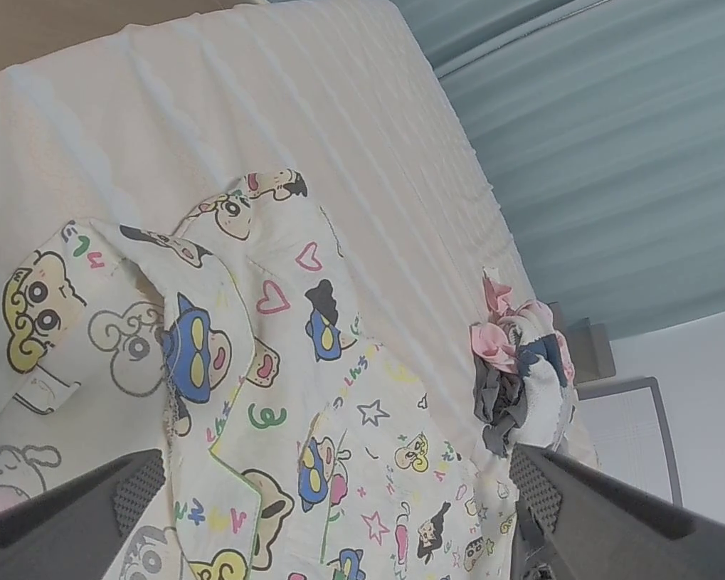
| point (251, 7) vs point (121, 188) closest | point (121, 188) |
| camera range gap point (536, 150) over point (374, 424) (cm) | 100.0 |
| closest to lens, point (390, 280) or point (556, 302) | point (390, 280) |
| point (568, 228) depth (cm) | 149.3 |
| est. distance point (121, 188) to point (568, 228) (cm) | 169.1 |
| point (390, 280)–point (374, 424) distance (cm) | 15.6 |
